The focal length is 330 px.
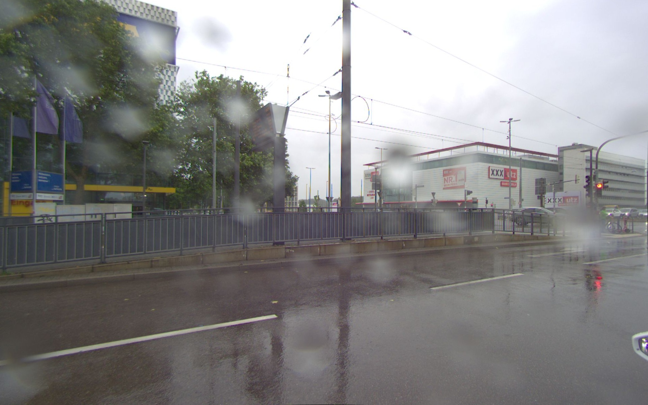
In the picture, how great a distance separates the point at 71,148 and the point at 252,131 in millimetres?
32479

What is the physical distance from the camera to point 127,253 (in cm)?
684

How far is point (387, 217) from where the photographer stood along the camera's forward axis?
1040 cm

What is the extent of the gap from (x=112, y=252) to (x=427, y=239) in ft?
29.1

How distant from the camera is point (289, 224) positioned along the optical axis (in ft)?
28.2

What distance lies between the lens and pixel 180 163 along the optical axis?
117 ft

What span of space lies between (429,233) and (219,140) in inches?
1140

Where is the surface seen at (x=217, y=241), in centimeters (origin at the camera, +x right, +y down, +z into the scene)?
(-251, 82, 770)

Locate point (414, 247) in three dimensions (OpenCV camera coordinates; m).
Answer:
(2.73, 1.27, 10.30)

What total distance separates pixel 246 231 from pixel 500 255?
34.0 feet

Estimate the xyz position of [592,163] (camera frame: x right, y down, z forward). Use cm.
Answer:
(1648, -244, 2061)

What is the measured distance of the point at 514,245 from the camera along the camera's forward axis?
483 inches

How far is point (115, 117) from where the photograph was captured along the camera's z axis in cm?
2879

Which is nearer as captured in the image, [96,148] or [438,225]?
[438,225]

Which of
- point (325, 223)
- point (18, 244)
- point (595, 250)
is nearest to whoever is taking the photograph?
point (18, 244)

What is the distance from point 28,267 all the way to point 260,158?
31497 mm

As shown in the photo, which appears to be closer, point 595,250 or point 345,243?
point 345,243

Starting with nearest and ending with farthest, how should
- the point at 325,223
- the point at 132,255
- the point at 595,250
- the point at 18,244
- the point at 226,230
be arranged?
1. the point at 18,244
2. the point at 132,255
3. the point at 226,230
4. the point at 325,223
5. the point at 595,250

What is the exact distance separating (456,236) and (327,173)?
25.9 metres

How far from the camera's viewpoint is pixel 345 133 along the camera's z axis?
10.0 m

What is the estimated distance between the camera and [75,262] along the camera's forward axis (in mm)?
6371

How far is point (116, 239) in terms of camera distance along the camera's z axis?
6.67m

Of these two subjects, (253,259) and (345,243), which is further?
(345,243)
